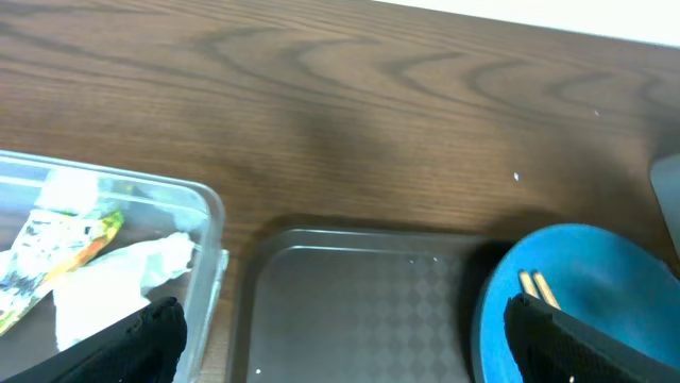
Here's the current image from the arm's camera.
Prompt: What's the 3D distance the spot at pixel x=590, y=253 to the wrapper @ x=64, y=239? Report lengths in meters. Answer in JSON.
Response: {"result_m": 0.403}

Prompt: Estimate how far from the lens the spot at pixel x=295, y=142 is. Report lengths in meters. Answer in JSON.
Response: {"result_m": 0.327}

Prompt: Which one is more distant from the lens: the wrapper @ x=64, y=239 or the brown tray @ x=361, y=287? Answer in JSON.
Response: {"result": "brown tray"}

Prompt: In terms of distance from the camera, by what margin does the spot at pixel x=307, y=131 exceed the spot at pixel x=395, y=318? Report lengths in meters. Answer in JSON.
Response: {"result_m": 0.055}

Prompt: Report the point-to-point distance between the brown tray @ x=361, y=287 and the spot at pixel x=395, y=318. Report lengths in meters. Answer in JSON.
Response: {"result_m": 0.036}

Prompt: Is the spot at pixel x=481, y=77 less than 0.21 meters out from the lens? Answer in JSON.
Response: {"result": false}

